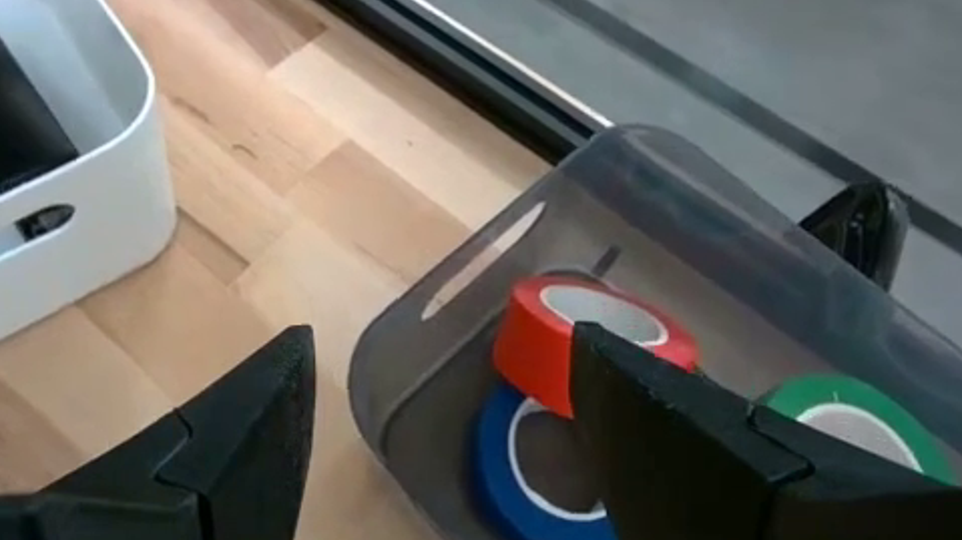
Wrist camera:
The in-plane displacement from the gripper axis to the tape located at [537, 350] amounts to 3.3 centimetres to the right and 4.2 centimetres down.
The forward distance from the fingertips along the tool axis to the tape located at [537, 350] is 8.1 centimetres.
